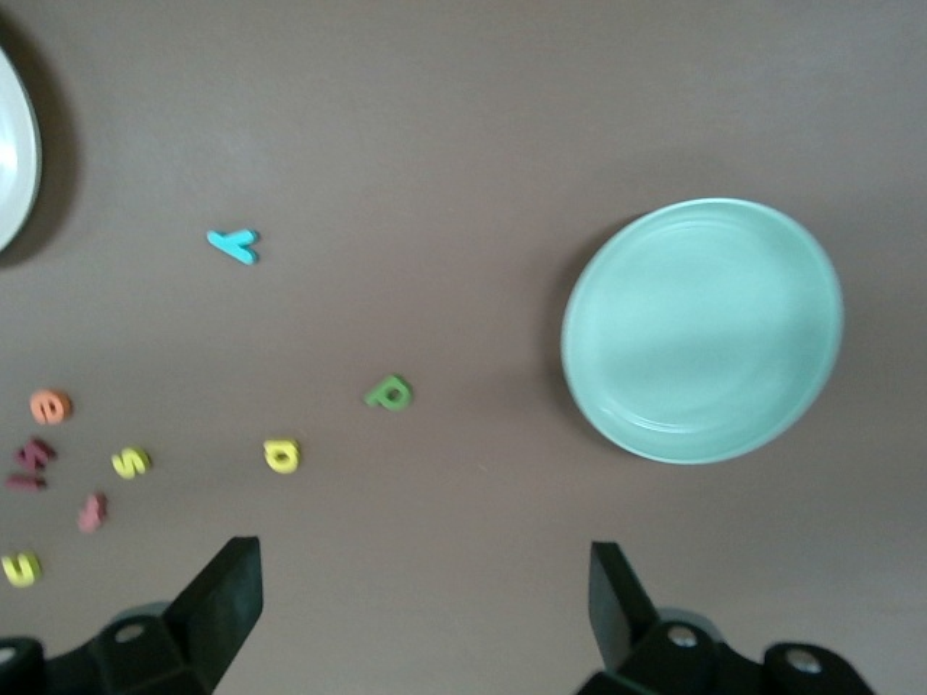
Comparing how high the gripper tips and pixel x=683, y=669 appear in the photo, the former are higher.
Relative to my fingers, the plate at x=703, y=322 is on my right.
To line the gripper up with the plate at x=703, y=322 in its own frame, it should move 19.0 cm right and 5.0 cm up.
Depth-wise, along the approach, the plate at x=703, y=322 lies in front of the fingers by 26.1 cm.
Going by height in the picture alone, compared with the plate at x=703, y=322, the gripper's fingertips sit lower.
